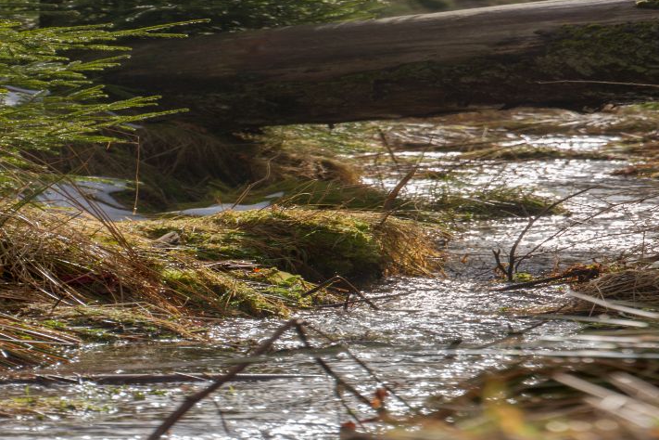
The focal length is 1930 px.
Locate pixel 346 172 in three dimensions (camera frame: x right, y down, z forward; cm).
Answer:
(12, -34, 1376)

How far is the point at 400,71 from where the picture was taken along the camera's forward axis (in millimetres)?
12045

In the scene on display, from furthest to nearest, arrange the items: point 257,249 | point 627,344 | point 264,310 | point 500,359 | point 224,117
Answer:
point 224,117 → point 257,249 → point 264,310 → point 500,359 → point 627,344

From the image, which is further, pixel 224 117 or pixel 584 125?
pixel 584 125

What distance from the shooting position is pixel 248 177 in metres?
13.4

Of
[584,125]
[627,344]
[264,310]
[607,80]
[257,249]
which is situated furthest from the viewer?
[584,125]

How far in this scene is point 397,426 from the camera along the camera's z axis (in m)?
3.94

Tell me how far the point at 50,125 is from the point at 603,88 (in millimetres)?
4591

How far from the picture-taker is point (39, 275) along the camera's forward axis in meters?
6.79

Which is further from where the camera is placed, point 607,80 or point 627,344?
point 607,80

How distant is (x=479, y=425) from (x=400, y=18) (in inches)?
384

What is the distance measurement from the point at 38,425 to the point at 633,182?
9.77 m

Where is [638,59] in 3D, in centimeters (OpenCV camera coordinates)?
(174, -90, 1084)

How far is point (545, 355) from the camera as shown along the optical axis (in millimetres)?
2943

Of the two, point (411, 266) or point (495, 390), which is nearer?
point (495, 390)

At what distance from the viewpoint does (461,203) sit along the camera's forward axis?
11.9 metres

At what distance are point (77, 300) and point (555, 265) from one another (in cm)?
293

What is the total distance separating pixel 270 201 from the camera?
1088 cm

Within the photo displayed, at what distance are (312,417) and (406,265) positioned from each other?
4446 millimetres

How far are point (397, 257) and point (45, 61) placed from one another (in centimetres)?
195

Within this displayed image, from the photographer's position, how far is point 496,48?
1151 cm

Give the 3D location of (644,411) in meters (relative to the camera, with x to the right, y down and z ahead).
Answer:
(0.38, 0.23, 2.35)

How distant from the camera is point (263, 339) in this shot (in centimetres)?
617
